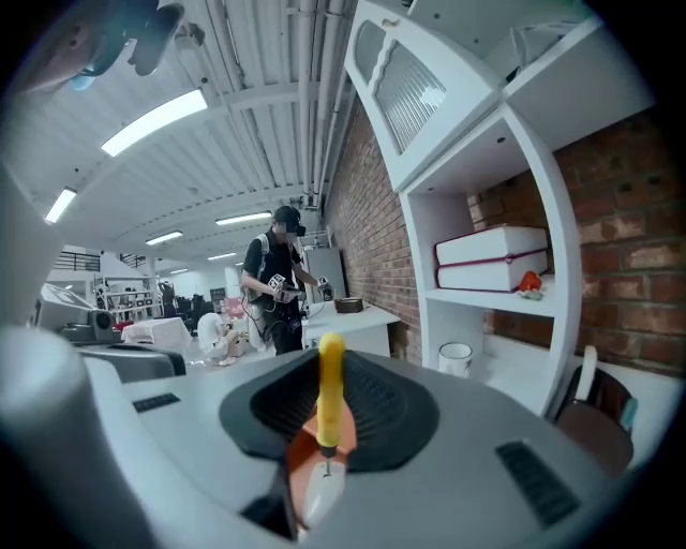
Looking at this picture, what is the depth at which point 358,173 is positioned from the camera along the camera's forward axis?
4.336ft

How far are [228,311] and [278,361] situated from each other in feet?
14.225

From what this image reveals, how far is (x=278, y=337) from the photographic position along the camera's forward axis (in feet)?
3.787

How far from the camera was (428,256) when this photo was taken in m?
0.340

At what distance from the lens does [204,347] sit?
190.1 cm

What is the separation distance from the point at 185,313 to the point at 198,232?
195.8 centimetres

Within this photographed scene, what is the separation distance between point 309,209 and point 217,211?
1878 mm

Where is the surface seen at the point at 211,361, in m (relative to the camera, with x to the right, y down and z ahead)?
(-1.901, 1.395, 2.008)

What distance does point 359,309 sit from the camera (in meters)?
1.349

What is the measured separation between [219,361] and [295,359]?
2.858 meters

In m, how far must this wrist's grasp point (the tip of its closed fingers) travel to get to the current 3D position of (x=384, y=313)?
1.150

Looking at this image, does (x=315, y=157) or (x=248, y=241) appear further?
(x=248, y=241)

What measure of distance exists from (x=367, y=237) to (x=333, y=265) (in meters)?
1.064

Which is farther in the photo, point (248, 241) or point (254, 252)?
point (248, 241)

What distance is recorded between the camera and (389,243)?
41.55 inches

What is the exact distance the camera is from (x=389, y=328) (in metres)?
1.236

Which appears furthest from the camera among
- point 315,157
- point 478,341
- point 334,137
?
point 315,157

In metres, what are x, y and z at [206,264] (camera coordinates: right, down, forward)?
(-3.188, -0.226, 3.487)

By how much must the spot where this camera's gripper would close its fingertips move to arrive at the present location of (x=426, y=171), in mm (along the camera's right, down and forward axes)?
(187, -251, 151)

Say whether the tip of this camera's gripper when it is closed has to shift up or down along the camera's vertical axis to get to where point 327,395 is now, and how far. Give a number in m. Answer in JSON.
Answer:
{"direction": "down", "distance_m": 0.035}

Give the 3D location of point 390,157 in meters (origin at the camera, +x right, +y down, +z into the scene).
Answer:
(0.141, -0.284, 0.334)

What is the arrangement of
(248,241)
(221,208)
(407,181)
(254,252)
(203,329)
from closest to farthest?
(407,181) → (254,252) → (203,329) → (221,208) → (248,241)

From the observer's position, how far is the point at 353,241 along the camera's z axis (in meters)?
1.884

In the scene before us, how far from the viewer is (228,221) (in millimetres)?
2933

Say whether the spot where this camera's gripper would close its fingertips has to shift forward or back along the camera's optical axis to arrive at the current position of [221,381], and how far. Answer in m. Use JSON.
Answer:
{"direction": "back", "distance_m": 0.054}

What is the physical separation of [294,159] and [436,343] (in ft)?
9.184

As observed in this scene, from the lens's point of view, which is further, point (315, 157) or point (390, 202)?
point (315, 157)
